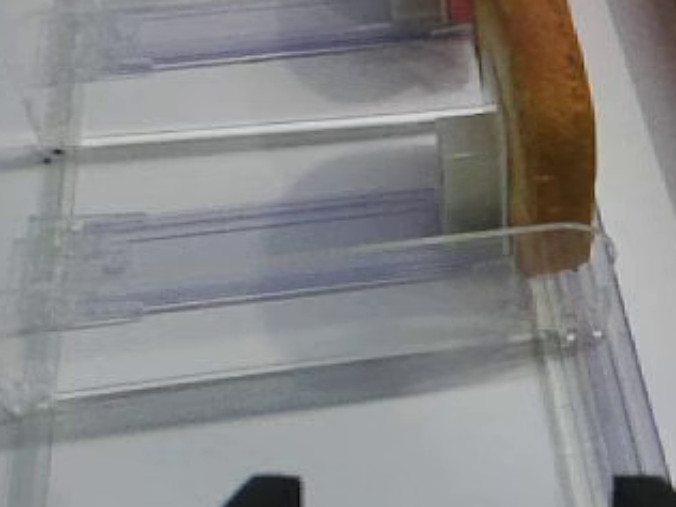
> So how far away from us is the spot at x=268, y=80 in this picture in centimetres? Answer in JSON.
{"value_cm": 40.5}
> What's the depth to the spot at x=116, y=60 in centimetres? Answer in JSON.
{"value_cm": 41.8}
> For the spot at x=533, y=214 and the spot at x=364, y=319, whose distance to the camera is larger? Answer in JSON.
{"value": "spot at x=364, y=319"}
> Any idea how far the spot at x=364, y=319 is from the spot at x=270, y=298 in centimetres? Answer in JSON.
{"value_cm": 3.2}
